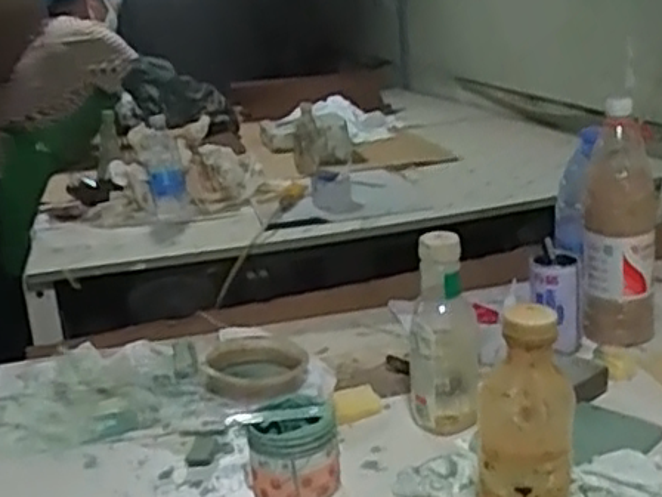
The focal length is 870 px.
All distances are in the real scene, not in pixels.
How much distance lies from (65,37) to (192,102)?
1.102ft

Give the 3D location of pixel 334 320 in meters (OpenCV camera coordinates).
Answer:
(0.005, 0.102, 1.241)

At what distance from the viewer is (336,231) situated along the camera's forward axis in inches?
67.36

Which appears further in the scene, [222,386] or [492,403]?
[222,386]

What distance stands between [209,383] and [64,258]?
2.315ft

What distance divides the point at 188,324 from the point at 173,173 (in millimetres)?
636

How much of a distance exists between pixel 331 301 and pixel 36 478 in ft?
1.61

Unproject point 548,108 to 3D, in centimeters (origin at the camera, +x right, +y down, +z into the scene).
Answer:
(62.3, -39.9, 245.6)

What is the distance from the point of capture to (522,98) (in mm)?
2581

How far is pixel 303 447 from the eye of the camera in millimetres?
767

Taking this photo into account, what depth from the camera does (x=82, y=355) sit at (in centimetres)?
103.4

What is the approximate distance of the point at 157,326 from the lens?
1202 mm

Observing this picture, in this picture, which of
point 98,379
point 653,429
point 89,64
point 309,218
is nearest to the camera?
point 653,429

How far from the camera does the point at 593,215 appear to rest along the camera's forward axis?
3.450 ft

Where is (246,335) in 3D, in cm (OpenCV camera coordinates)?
(-11.0, 11.3, 113.8)

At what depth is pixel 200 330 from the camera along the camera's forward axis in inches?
47.52

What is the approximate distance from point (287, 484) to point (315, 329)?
18.33 inches

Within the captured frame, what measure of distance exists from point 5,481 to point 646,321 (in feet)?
2.56

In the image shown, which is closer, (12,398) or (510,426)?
(510,426)

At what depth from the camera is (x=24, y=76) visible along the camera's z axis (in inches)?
84.03

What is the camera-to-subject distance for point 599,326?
110.6 cm

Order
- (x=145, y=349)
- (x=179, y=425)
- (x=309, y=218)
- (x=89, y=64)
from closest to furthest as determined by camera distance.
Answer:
(x=179, y=425), (x=145, y=349), (x=309, y=218), (x=89, y=64)

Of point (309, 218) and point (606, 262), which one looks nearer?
point (606, 262)
